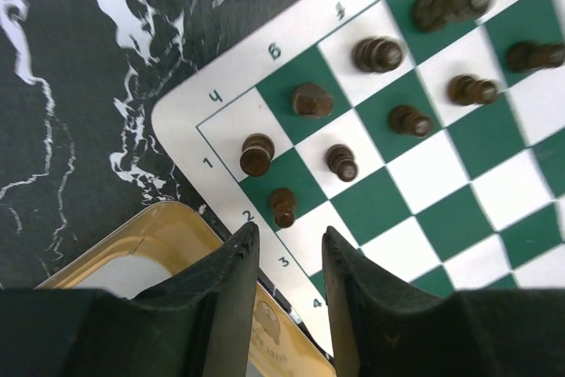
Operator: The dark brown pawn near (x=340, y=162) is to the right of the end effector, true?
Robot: yes
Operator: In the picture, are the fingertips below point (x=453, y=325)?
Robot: no
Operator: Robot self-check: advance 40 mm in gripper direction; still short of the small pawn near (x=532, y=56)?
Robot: yes
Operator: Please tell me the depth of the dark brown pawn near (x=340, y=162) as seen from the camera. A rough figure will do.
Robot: about 162 mm
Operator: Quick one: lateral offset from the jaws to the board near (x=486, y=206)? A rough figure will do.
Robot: 116 mm to the right
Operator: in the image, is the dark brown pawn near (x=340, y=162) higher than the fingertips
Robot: yes
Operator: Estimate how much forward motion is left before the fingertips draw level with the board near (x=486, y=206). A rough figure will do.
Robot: about 39 mm
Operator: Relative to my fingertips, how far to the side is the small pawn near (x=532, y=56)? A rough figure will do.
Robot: 115 mm to the right
